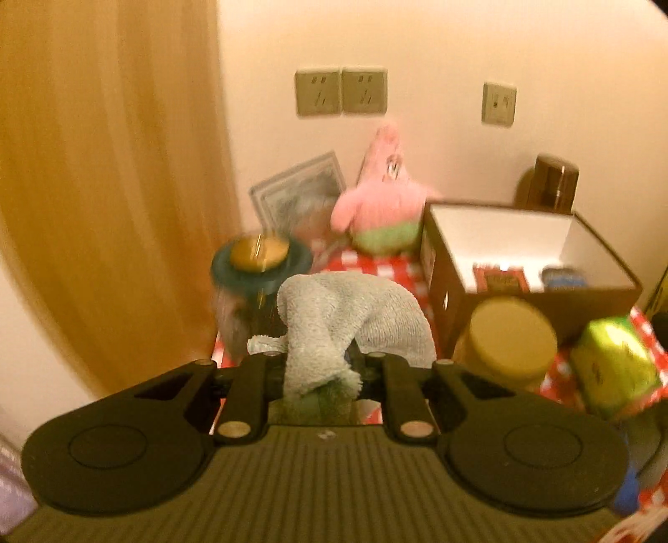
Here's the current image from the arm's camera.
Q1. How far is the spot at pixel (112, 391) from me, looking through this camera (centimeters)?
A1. It's roughly 18.3 centimeters from the lens.

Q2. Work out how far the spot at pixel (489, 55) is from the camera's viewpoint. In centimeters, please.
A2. About 47.0 centimeters.

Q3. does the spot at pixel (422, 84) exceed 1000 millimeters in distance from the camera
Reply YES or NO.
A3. NO

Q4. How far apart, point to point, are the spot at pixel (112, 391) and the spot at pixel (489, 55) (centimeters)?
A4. Best guess: 78.3 centimeters.

